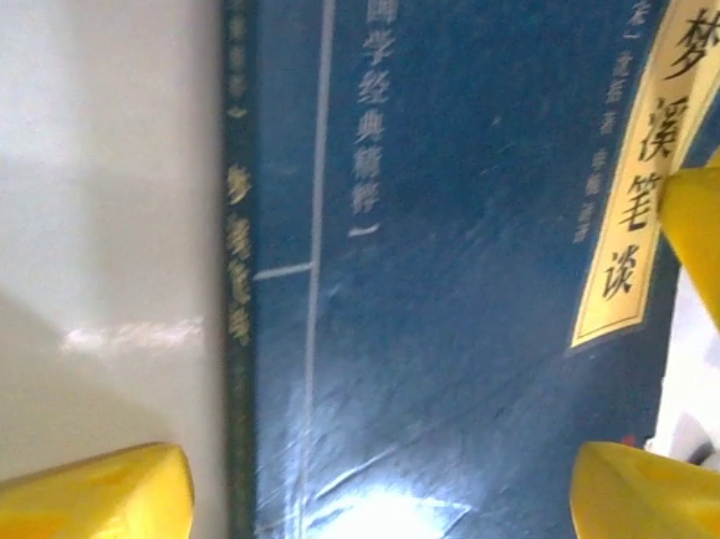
The spot at (333, 299) is at a depth of 0.090 meters.
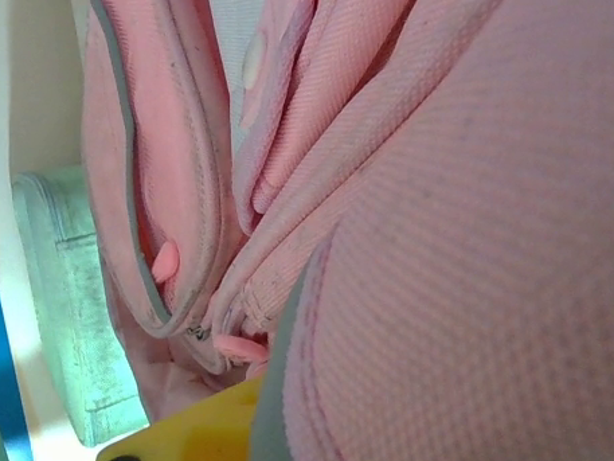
The spot at (94, 352) is at a depth of 0.459 meters.
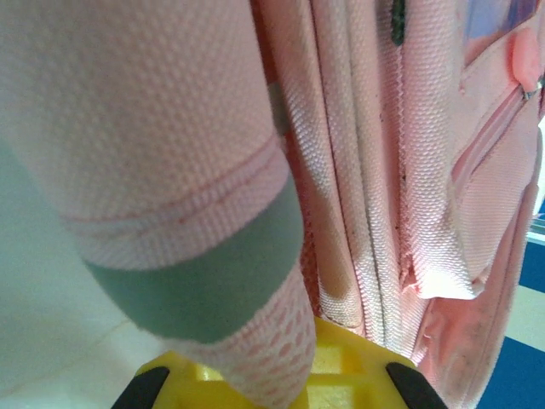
The spot at (20, 285) is at a depth of 0.085 meters.
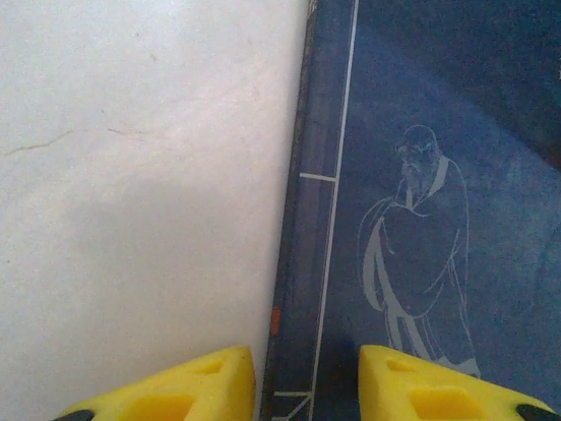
The spot at (85, 136) is at a depth of 0.083 meters.
